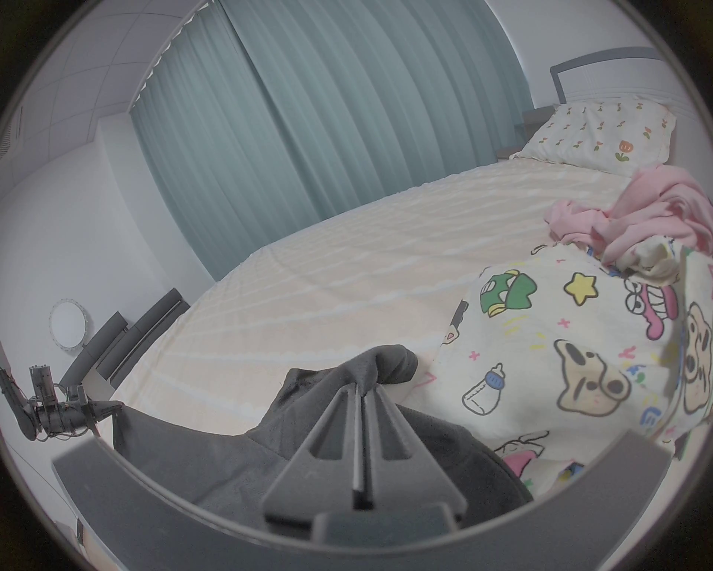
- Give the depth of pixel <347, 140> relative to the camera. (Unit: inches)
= 42.3
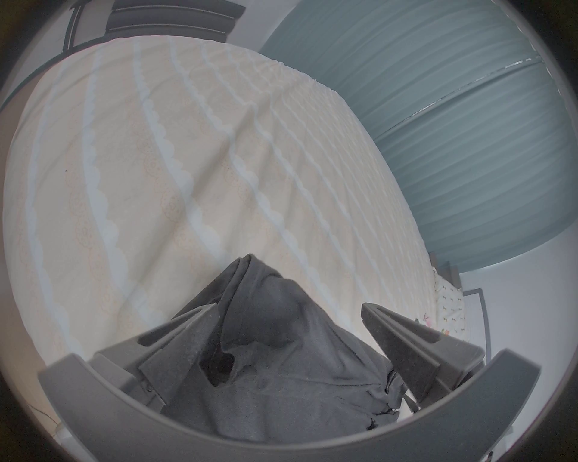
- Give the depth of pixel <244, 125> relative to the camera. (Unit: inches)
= 7.5
